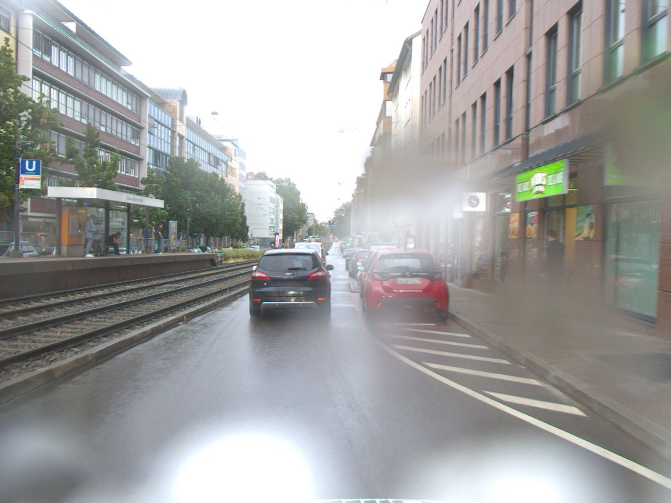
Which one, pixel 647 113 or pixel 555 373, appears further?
pixel 647 113

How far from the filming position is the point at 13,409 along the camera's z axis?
6882 mm

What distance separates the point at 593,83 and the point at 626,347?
5.52m

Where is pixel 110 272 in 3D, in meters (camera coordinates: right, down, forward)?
(-9.99, 0.88, 30.44)

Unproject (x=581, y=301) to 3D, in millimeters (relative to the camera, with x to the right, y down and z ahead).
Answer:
(4829, 940, 13340)

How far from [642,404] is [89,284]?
2514cm

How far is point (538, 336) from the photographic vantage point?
1089 centimetres

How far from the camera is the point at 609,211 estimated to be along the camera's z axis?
12.5 meters

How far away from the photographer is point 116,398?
7195mm

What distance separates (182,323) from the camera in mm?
14051

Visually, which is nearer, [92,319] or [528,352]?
[528,352]

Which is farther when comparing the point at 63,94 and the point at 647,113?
the point at 63,94

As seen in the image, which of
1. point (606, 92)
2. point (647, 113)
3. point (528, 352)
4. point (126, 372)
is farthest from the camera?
point (606, 92)

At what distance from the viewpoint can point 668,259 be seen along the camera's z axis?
32.1 feet

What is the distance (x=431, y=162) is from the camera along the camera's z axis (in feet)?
118

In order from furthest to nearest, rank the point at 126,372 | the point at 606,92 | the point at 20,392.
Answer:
1. the point at 606,92
2. the point at 126,372
3. the point at 20,392

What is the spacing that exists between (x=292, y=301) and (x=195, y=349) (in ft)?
11.7

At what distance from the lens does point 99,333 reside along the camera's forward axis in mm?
12572

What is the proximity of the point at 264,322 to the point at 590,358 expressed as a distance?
24.2 ft

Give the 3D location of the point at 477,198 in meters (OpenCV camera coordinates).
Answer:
(4.59, -1.62, 22.01)

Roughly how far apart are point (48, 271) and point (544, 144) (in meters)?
15.9

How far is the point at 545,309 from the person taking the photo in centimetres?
1548

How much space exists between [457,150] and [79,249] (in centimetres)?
1698
